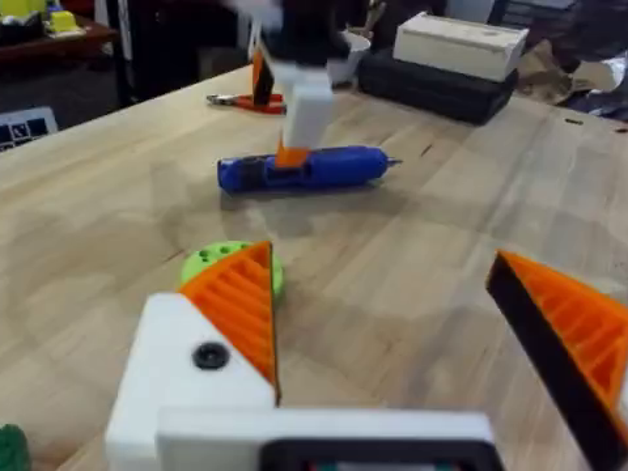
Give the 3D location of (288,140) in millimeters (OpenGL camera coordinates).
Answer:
(-22, 82, -411)

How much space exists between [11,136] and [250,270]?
153.7 centimetres

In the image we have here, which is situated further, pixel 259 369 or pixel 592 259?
pixel 592 259

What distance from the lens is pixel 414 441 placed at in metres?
0.10

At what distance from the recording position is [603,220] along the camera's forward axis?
578mm

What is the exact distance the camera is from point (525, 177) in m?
0.65

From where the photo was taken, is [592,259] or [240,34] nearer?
[592,259]

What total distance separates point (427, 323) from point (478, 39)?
1.834ft

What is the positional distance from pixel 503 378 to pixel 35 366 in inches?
13.53

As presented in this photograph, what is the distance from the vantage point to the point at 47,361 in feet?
1.09

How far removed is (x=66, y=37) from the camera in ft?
4.50

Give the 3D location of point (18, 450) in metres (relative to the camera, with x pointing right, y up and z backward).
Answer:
(-0.172, -0.126, -0.262)

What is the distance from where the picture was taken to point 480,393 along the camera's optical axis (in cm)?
35.6

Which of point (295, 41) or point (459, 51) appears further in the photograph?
point (459, 51)

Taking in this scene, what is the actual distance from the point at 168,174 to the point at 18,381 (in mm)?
308

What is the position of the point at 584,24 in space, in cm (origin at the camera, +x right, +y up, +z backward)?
(68.8, 54.1, -129.3)

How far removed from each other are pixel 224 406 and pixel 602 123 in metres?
0.91

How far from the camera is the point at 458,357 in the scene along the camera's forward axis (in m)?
0.38

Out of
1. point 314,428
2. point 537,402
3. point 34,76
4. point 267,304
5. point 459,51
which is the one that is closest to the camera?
point 314,428

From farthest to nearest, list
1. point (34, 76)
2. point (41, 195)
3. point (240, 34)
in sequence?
1. point (34, 76)
2. point (240, 34)
3. point (41, 195)

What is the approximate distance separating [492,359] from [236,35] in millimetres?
2669

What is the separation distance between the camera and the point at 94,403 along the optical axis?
309 mm

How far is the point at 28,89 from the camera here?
10.214 feet
